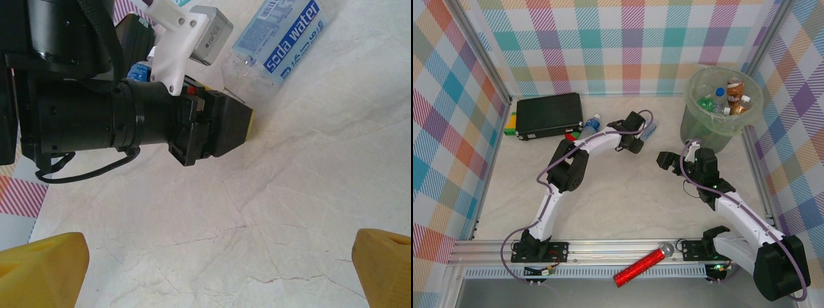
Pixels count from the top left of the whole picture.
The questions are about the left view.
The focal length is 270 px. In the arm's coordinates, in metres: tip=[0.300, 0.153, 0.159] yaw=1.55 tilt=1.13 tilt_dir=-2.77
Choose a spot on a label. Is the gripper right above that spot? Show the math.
Label: at (290, 28)
Where the gripper would land: (348, 273)
Gap right in the image ≈ 0.013 m (measured in the arm's xy plane; from this camera angle, the point appears left of the landing spot)
Gap up in the image ≈ 0.208 m
Image right, in the arm's axes = (cos(yaw), sin(yaw)) = (cos(1.55), sin(1.55)) = (0.021, 1.000)
Image up, in the arm's axes = (-sin(yaw), cos(yaw)) = (-1.000, 0.021)
Move = gap right × image right + gap up × image up = 0.013 × (0.021, 1.000) + 0.208 × (-1.000, 0.021) = (-0.208, 0.017) m
New position = tip + move = (0.300, 0.153) + (-0.208, 0.017) = (0.092, 0.170) m
Distance to move = √((-0.208)² + 0.017²) = 0.209 m
Lined up (within 0.02 m)? 0.209 ≥ 0.02, so no
